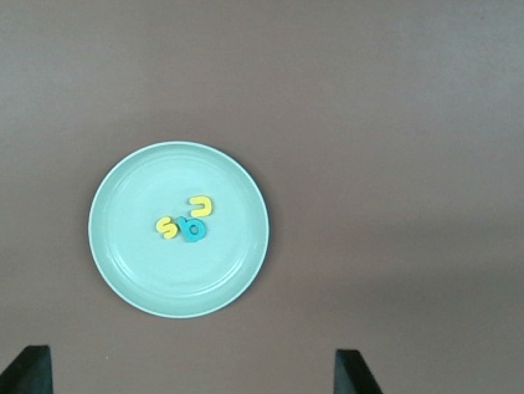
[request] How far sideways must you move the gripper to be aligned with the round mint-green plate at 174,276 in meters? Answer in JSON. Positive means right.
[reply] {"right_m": -0.049}
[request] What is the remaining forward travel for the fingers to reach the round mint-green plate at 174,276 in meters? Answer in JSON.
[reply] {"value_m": 0.387}
